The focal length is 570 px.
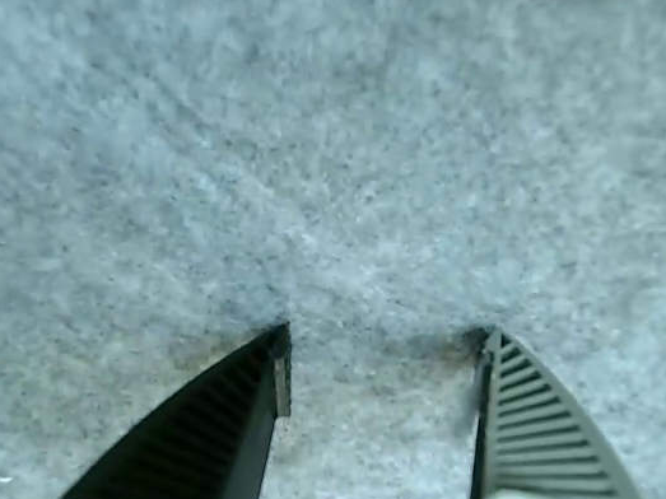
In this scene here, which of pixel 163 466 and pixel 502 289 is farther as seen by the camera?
pixel 502 289

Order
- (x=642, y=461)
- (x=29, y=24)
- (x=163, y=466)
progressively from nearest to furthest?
1. (x=163, y=466)
2. (x=29, y=24)
3. (x=642, y=461)

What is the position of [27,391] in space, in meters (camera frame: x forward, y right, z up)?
(0.160, -0.086, -0.040)

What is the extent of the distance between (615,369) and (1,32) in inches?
6.73

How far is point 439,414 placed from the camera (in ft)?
0.54

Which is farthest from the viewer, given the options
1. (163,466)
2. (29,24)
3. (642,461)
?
(642,461)

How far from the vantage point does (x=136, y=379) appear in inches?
6.25

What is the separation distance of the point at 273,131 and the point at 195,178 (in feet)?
0.07

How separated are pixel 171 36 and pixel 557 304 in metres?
0.11

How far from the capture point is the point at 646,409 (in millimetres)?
162

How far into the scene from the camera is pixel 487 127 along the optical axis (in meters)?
0.13

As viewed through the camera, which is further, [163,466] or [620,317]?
[620,317]

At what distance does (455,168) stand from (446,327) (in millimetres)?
43

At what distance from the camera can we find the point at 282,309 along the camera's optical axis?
0.493 feet

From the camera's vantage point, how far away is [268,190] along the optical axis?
13.8cm

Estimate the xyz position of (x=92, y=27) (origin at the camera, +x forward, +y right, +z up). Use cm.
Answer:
(12.4, -5.1, 4.7)

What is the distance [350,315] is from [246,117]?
0.06m

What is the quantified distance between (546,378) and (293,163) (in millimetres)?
72

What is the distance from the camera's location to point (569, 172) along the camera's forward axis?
0.14 metres

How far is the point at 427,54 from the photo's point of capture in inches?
4.96

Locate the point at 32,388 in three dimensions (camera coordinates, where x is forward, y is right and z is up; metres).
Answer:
(0.160, -0.085, -0.039)

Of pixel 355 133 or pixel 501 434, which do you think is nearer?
pixel 501 434

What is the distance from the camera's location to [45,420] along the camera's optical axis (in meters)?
0.16
